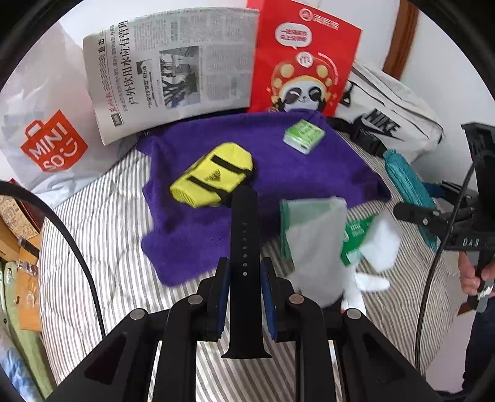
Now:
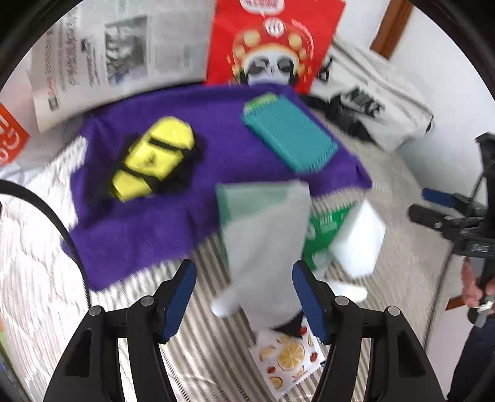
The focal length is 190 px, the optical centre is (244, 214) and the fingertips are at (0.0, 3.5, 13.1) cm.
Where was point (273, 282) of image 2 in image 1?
[324, 272]
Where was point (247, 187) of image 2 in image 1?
[303, 201]
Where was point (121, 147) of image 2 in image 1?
[183, 163]
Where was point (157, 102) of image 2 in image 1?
[209, 125]
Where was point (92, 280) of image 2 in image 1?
[168, 277]
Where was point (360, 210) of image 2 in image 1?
[381, 218]
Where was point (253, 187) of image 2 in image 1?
[307, 201]
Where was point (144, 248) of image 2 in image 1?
[216, 249]
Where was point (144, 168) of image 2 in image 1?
[212, 182]
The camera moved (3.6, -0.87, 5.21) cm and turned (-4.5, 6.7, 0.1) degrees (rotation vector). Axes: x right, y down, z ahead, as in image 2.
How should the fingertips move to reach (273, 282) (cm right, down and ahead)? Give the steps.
In image 1: (324, 272)
Lens distortion: too large to triangulate
Depth ≈ 13.1 cm
Right of the camera ≈ 2.1 cm
Down from the camera ≈ 5.0 cm
From the fingertips = (right, down, depth) − fingertips = (2.1, 5.0, 13.1) − (0.0, 3.5, 13.1) = (2.1, 1.5, 0.0) cm
Between the fingers? maybe
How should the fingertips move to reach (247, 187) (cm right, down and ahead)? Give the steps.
In image 1: (303, 201)
Lens distortion: small
With the camera's turn undone = (303, 201) rotated by (4.5, -6.7, -0.1) degrees = (280, 186)
Parallax in x = 280 − 247 = 33 px
Pixels from centre = 280 − 244 = 36 px
Depth = (focal length × move right − pixels from centre × move ahead) / parallax = (190 × 3.6 − 36 × 5.21) / 33 = (684 − 187.56) / 33 = 496.44 / 33 = 15.0 cm
Right of the camera = (x − centre x) × depth / focal length = (247 − 244) × 15.0 / 190 = 0.2 cm
Down from the camera = (y − centre y) × depth / focal length = (187 − 214) × 15.0 / 190 = -2.1 cm
From the fingertips = (right, down, depth) − fingertips = (0.2, -2.1, 15.0) − (0.0, 3.5, 13.1) = (0.2, -5.6, 1.9) cm
Between the fingers? no
